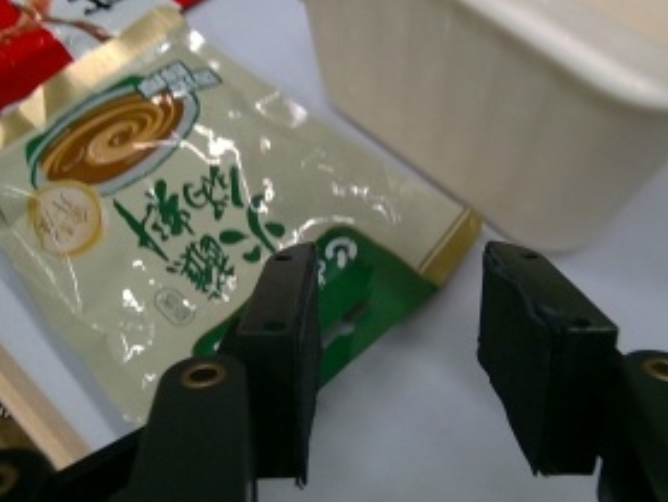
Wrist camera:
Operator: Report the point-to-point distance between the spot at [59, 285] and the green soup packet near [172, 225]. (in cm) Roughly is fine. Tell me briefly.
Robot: Best guess: 4 centimeters.
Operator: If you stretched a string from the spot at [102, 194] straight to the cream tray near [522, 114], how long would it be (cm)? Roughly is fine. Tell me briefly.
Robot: Estimated: 15 centimeters.
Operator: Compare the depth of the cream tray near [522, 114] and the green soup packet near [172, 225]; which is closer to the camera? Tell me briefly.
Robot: The cream tray is the nearer one.
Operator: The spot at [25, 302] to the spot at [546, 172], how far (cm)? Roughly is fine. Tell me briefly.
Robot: It comes to 19 centimeters.
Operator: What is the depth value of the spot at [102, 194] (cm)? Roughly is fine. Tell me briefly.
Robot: 20 centimeters or so.
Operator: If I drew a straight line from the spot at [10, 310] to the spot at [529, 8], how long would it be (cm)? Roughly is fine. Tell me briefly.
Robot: ~26 centimeters
